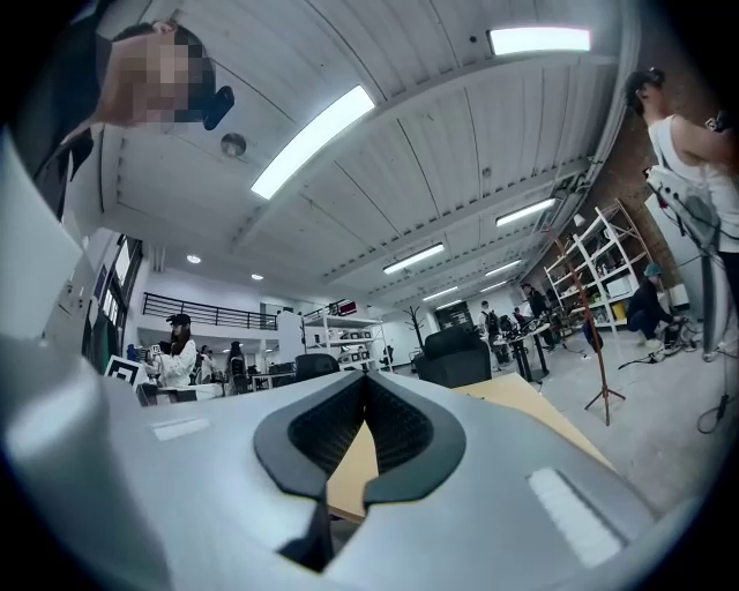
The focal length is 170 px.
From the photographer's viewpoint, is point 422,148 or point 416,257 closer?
point 422,148

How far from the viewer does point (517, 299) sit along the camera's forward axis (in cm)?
391.5

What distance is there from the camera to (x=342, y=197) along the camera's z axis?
173.2 cm

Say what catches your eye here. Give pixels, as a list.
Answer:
- table (520, 399)

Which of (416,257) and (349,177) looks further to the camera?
(416,257)

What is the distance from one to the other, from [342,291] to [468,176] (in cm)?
313.4

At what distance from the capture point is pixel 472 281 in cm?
399.5

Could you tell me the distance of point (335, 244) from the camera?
245.3 centimetres

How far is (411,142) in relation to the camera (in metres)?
1.253

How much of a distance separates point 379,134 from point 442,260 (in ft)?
9.901

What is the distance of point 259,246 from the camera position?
2104 mm

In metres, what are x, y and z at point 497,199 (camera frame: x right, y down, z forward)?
(1.757, -1.282, 1.915)

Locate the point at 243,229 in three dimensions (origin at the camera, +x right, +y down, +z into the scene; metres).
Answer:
(-1.479, -0.748, 1.737)

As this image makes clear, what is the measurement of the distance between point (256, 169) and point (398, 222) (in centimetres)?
176.5

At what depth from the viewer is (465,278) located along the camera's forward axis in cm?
411.0

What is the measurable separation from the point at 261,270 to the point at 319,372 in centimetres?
245.8

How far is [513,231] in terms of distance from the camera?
2953 millimetres

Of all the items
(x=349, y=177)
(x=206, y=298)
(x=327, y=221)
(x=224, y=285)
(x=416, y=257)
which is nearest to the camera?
(x=349, y=177)
